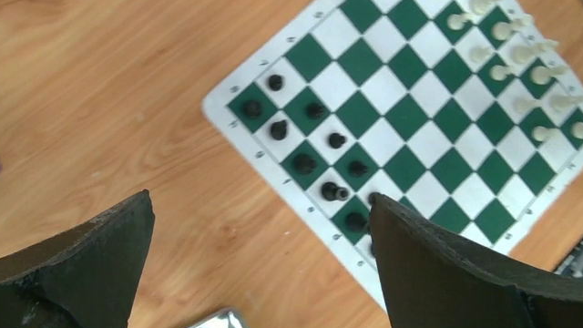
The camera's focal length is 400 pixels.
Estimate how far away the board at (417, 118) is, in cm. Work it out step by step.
Real span ≈ 33.5 cm
Edge pixels: (313, 1), (522, 237)
Span in the image = √((522 − 313)² + (237 − 1)²) = 315 px
Depth = focal length × real span / span in the image = 400 × 33.5 / 315 = 42.5 cm
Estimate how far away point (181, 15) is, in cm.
36.7
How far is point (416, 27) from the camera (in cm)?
40.6
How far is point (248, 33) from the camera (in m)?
0.377
